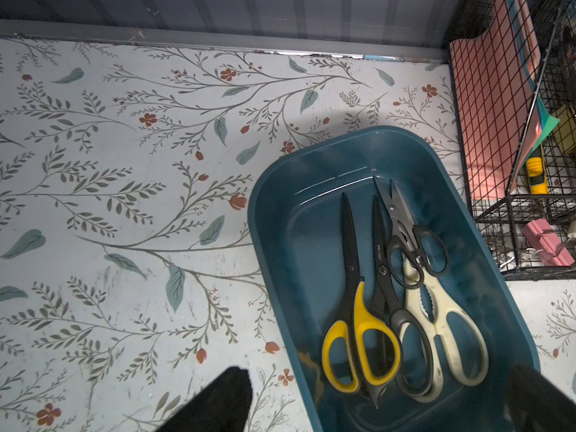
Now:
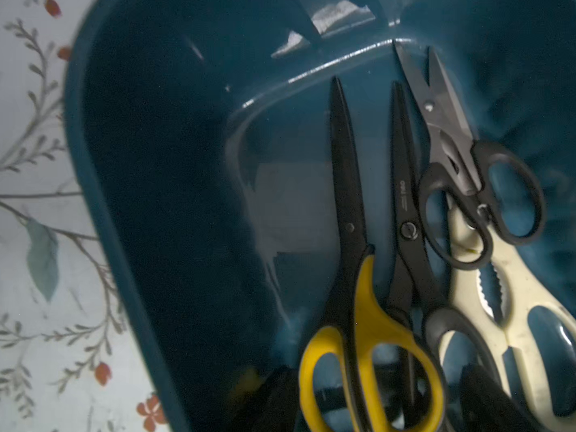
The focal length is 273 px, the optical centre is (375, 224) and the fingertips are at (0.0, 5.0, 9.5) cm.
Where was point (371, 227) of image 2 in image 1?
[362, 268]
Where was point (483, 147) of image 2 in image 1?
[418, 228]
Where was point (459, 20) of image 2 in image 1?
[404, 170]
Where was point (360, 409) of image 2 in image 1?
[356, 365]
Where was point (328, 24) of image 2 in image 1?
[343, 170]
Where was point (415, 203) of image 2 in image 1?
[385, 256]
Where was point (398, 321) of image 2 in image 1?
[377, 317]
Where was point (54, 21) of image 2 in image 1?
[199, 162]
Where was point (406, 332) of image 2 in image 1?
[381, 321]
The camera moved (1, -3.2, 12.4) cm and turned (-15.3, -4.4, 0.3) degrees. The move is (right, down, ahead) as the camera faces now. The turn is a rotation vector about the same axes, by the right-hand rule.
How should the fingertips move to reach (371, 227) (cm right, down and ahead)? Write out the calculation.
Same point in image 1: (362, 268)
Lens distortion: small, but non-square pixels can throw off triangulation
Depth ≈ 14.4 cm
Right of the camera = (x - centre x) * depth / focal length = (371 - 375) * 14.4 / 273 = -0.2 cm
Down from the camera = (y - centre y) * depth / focal length = (227 - 224) * 14.4 / 273 = 0.2 cm
Offset = (right, down, depth) - fingertips = (-0.2, 0.2, 14.4) - (0.0, 5.0, 9.5) = (-0.2, -4.8, 4.9) cm
Between the fingers? no
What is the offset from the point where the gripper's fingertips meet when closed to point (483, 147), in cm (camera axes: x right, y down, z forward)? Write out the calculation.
Same point in image 1: (418, 228)
Lens distortion: small
With the camera's turn undone = (418, 228) rotated by (15.3, 4.4, -0.3) degrees = (442, 153)
Disparity in x = 442 - 483 = -41 px
Pixels from centre = 442 - 375 = 67 px
Depth = (focal length * move right - pixels from centre * move ahead) / disparity = (273 * 1 - 67 * 12.4) / (-41) = (273 - 830.8) / (-41) = -557.8 / (-41) = 13.6 cm
Right of the camera ≈ 5.4 cm
Down from the camera ≈ -3.6 cm
Offset = (right, down, depth) - fingertips = (5.4, -3.6, 13.6) - (0.0, 5.0, 9.5) = (5.4, -8.6, 4.1) cm
Between the fingers? no
